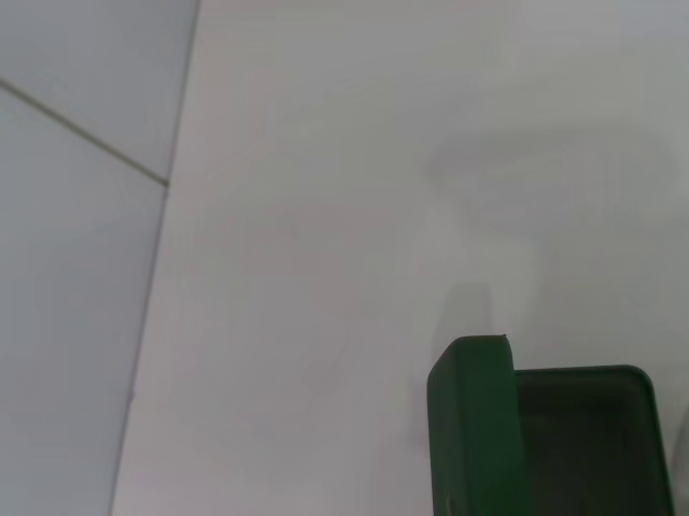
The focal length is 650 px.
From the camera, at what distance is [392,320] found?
33.5 centimetres

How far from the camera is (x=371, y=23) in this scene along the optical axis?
410 mm

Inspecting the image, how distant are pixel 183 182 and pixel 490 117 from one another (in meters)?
0.21

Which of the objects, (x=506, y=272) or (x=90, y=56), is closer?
(x=506, y=272)

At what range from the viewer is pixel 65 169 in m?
0.38

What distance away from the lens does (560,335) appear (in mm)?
305

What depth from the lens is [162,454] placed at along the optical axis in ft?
1.25

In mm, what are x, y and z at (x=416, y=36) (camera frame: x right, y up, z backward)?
(46, 133, -388)

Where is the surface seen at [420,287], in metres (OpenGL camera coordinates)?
(0.042, -0.014, -0.333)

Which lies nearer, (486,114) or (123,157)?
(486,114)

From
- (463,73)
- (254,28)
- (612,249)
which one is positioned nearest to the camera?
(612,249)

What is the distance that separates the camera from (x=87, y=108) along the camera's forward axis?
15.52 inches

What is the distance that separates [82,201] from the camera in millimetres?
386

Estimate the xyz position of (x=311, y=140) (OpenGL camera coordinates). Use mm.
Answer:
(-16, 75, -403)

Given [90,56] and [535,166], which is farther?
[90,56]

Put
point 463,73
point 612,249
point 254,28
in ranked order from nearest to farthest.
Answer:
1. point 612,249
2. point 463,73
3. point 254,28

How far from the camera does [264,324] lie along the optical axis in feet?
1.23

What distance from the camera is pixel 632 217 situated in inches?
11.99

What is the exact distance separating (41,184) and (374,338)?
0.20 meters

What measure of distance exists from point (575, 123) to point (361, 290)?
0.14 m

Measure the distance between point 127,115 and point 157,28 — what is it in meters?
0.07

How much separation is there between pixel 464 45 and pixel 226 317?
0.682ft

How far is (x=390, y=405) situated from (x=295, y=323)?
0.07m
